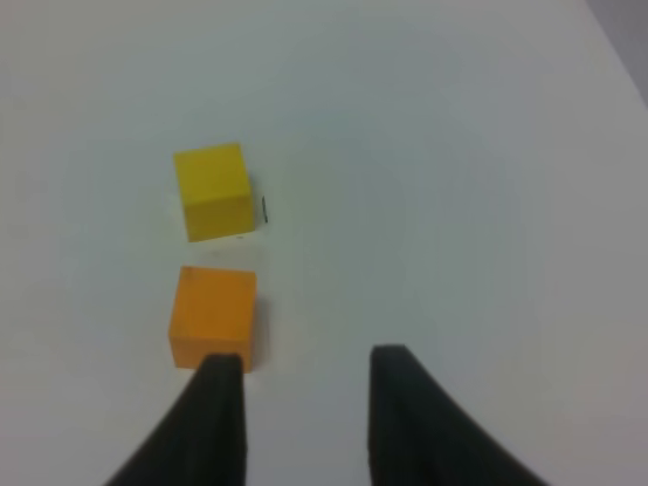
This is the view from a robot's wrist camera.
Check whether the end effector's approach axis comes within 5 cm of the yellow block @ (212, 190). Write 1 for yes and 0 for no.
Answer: 0
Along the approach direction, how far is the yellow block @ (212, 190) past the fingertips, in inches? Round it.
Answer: 11 in
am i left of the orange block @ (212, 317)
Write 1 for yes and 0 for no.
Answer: 0
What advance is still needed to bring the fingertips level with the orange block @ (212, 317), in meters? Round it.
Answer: 0.21 m
